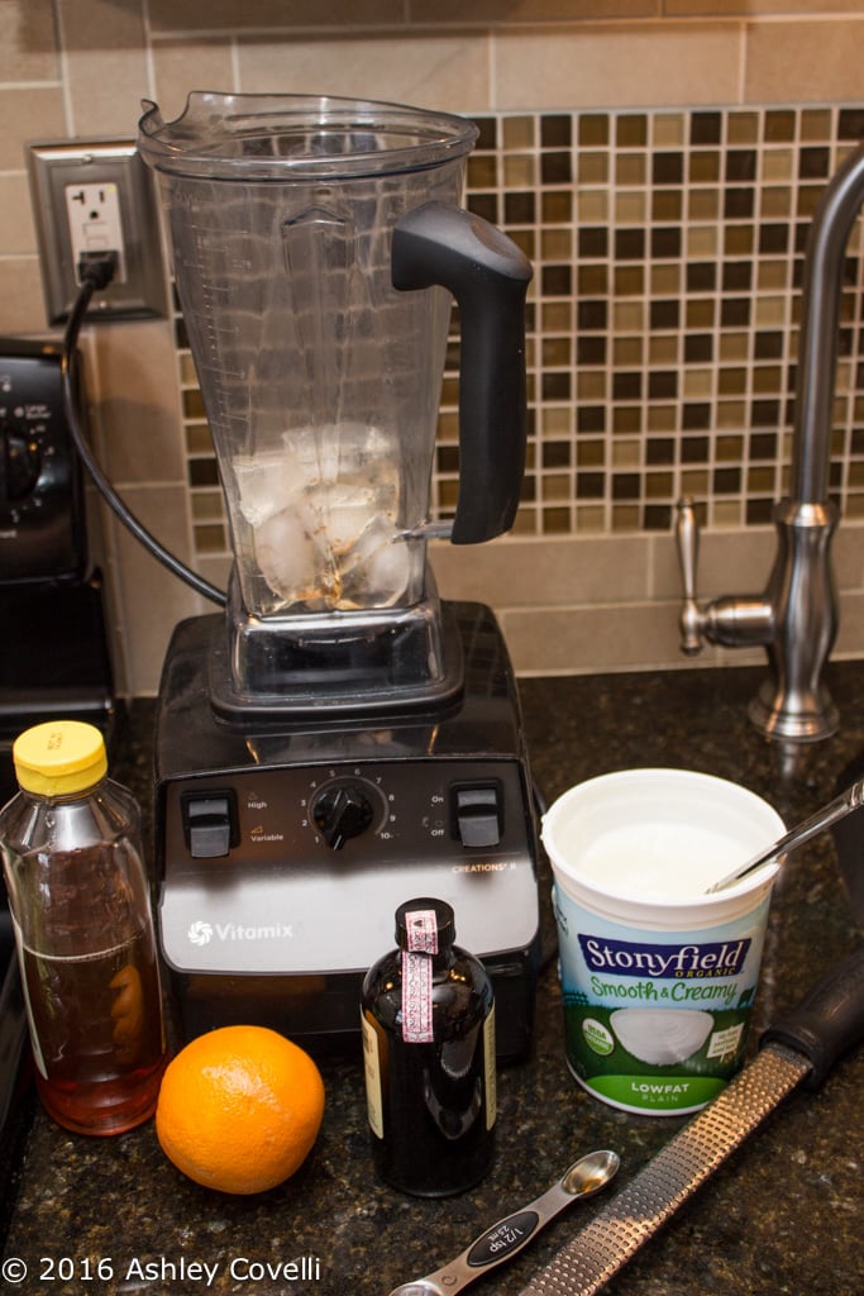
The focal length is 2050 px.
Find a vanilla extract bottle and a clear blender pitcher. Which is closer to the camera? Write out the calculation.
Vanilla extract bottle: pixel (429, 1057), depth ≈ 89.3 cm
Clear blender pitcher: pixel (340, 377), depth ≈ 100.2 cm
Comparison: 89.3 < 100.2
Closer to the camera: vanilla extract bottle
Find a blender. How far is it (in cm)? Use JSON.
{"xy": [339, 565], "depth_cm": 101.2}
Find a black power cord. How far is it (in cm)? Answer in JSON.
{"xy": [94, 282], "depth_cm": 118.7}
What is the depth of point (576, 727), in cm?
127.5
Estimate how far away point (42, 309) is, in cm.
122.6
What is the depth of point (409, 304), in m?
0.990
